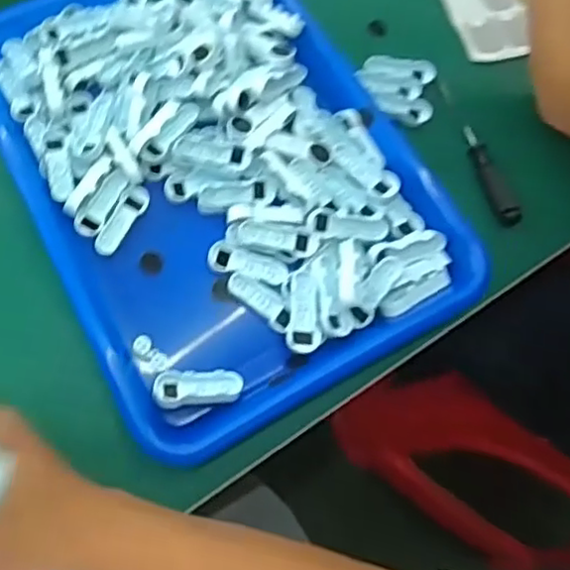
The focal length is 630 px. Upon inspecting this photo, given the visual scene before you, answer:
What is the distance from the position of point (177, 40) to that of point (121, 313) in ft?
0.658

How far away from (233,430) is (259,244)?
116 mm

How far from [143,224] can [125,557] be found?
196 millimetres

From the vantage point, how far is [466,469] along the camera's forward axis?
1163mm

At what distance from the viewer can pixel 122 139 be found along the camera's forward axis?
1.361ft

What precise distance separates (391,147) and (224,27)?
0.145 metres

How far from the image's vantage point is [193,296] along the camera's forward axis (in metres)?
0.416

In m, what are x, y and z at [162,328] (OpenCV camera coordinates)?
(-0.080, 0.026, 0.402)

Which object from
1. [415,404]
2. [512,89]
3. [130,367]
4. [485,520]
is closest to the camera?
[130,367]

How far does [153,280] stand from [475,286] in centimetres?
20.1

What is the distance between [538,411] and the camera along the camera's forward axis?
2.441 ft

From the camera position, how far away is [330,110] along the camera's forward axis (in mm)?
458

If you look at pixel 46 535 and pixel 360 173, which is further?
pixel 360 173

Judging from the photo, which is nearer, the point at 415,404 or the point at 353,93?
the point at 353,93

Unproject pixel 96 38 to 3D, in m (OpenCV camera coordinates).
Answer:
(-0.135, -0.178, 0.415)

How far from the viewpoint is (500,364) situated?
30.66 inches

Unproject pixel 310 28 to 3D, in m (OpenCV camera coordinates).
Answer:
(0.019, -0.191, 0.453)

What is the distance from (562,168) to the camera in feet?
1.667

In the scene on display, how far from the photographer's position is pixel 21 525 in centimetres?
30.8

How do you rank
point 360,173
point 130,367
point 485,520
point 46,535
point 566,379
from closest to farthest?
point 46,535, point 130,367, point 360,173, point 566,379, point 485,520

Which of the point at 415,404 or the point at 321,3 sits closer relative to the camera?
the point at 321,3

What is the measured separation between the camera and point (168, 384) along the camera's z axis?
1.262 feet

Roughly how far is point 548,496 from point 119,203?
91.3 cm
